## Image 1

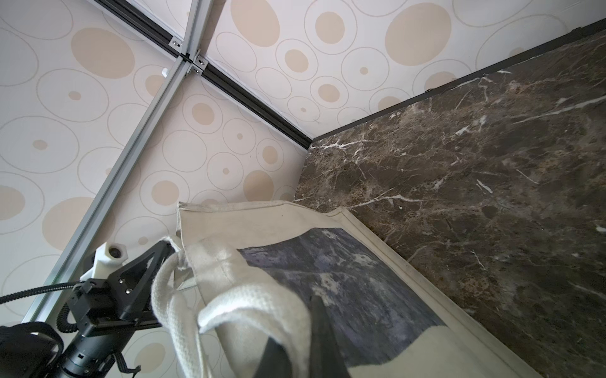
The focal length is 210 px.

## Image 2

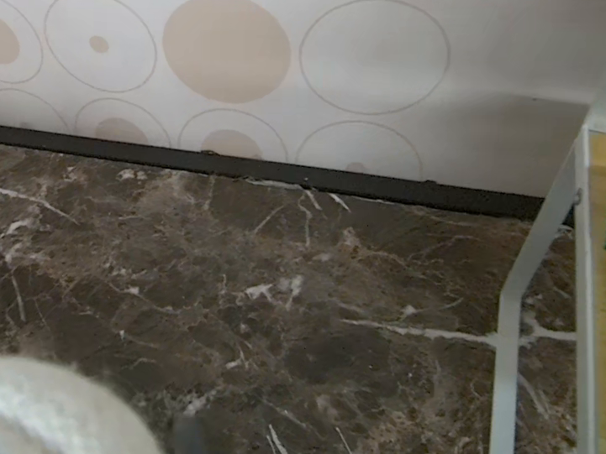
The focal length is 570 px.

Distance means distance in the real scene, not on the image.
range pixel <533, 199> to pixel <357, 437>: 23.6 centimetres
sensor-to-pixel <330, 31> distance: 42.1 centimetres
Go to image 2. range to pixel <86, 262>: 44.7 centimetres
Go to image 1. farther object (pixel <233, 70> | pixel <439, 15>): Pixel <233, 70>
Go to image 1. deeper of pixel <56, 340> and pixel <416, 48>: Pixel <416, 48>
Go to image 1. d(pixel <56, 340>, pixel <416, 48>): 68.4 centimetres
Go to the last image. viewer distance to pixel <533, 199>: 51.5 centimetres
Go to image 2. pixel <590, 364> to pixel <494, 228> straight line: 23.0 centimetres
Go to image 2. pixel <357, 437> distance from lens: 39.9 centimetres
